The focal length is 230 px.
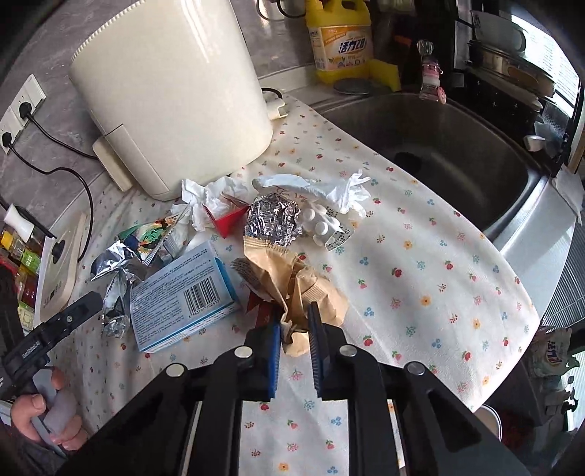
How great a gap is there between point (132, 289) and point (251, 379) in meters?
0.178

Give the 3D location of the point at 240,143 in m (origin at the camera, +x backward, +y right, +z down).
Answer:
(-0.235, -0.060, -0.124)

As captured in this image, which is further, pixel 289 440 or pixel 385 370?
pixel 289 440

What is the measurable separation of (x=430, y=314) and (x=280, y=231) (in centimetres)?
13.4

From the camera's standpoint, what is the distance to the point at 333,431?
0.377 ft

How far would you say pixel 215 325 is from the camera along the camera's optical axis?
0.172 m

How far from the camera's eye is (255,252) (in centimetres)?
13.9

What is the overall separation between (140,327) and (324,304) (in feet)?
0.522

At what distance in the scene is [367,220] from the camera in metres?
0.185

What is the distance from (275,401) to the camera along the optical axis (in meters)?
0.134

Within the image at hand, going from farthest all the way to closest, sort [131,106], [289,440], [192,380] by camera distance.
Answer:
[131,106], [289,440], [192,380]

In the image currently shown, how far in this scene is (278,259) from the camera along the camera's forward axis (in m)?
0.141

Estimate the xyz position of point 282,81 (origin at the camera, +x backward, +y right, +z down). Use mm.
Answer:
(-383, -20, -363)

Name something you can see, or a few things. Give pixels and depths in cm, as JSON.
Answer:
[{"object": "foil ball", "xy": [274, 220], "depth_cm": 17.8}, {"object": "blue carton", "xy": [183, 297], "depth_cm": 16.4}, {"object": "steel sink", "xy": [439, 147], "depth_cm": 37.0}, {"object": "white glove", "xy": [322, 190], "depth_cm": 13.6}, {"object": "crumpled brown paper bag", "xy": [293, 289], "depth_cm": 13.0}, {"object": "cream appliance", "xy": [172, 95], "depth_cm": 15.4}]

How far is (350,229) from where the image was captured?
18.7 cm

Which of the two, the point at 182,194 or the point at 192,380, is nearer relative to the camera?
the point at 192,380

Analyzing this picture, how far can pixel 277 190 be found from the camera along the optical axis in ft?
0.558

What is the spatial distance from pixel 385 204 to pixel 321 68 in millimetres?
370
